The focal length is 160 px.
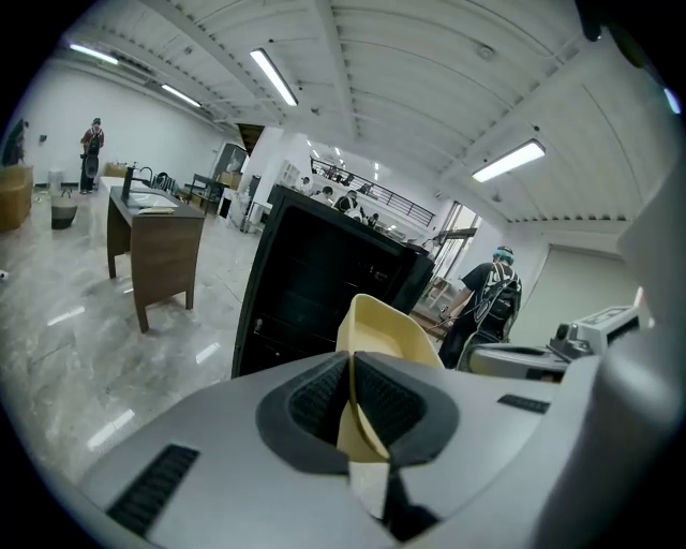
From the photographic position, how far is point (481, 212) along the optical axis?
2713mm

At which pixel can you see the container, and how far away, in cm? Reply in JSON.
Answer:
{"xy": [392, 336], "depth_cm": 19.3}

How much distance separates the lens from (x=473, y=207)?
8.942 ft

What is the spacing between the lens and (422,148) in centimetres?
227.3

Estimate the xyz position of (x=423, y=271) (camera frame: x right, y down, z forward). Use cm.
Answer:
(18.4, -0.5, 35.5)

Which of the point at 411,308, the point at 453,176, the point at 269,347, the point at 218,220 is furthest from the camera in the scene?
the point at 218,220

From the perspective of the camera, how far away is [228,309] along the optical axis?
4.061ft

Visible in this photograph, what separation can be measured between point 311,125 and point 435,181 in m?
2.969

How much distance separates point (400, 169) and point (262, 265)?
350.4 cm

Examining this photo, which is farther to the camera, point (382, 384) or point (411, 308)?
point (411, 308)

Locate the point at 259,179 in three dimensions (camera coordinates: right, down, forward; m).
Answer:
(-2.019, -2.251, 3.274)

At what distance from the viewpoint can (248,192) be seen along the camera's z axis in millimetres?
3438

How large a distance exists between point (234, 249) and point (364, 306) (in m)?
2.855

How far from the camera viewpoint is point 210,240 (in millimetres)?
2125

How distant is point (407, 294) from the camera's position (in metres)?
0.373

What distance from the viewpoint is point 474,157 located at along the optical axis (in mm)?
1661

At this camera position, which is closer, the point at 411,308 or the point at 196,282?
the point at 411,308

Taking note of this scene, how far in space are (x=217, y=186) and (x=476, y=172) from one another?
17.474 ft
